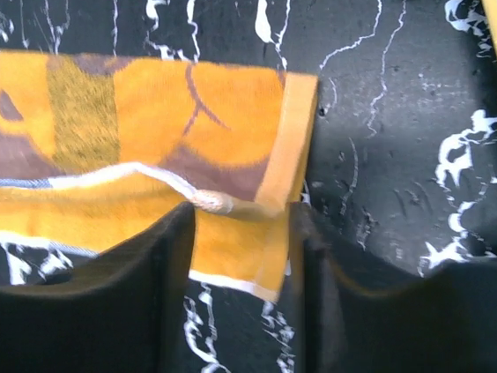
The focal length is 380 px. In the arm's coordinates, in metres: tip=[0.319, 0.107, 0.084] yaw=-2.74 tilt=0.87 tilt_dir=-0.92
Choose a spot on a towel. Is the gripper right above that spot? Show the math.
Towel: pixel (24, 130)
Spot straight below the gripper: (278, 191)
Error right in the image ≈ -0.169 m
Error up in the image ≈ 0.037 m
Image right, in the arm's axes = (cos(yaw), sin(yaw)) = (cos(-2.74), sin(-2.74)) = (-0.920, -0.391)
Image up, in the arm's axes = (-sin(yaw), cos(yaw)) = (0.391, -0.920)
Move = error right · image right + error up · image up = -0.169 · (-0.920, -0.391) + 0.037 · (0.391, -0.920) = (0.170, 0.032) m
Goal = tip + move = (0.319, 0.107) + (0.170, 0.032) = (0.489, 0.139) m
Distance to move = √(0.170² + 0.032²) = 0.173 m
Lined up (within 0.02 m)? 0.173 ≥ 0.02, so no
